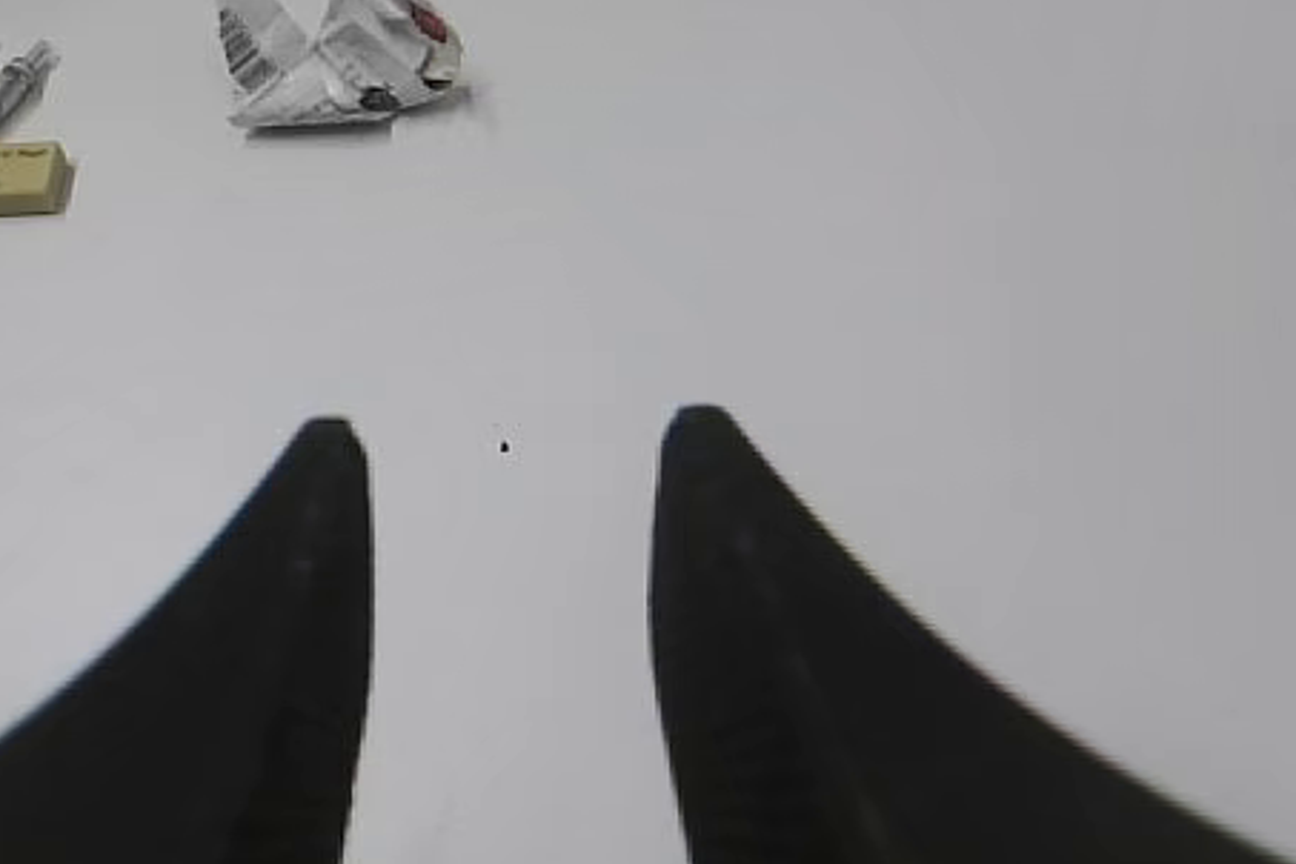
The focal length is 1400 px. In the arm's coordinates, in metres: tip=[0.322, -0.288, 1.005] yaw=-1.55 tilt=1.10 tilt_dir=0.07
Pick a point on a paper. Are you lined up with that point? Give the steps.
Paper: at (341, 52)
Spot straight below the gripper: below the picture
Offset right in the picture ≈ -0.070 m
Offset up in the picture ≈ 0.273 m
Picture right, in the arm's axes = (cos(yaw), sin(yaw)) = (cos(-1.55), sin(-1.55)) = (0.021, -1.000)
Picture up, in the arm's axes = (-sin(yaw), cos(yaw)) = (1.000, 0.021)
Move = offset right × picture right + offset up × picture up = -0.070 × (0.021, -1.000) + 0.273 × (1.000, 0.021) = (0.272, 0.076) m
Target = tip + move = (0.322, -0.288) + (0.272, 0.076) = (0.594, -0.212) m
Distance to move = √(0.272² + 0.076²) = 0.282 m
Lined up (within 0.02 m)? 0.282 ≥ 0.02, so no
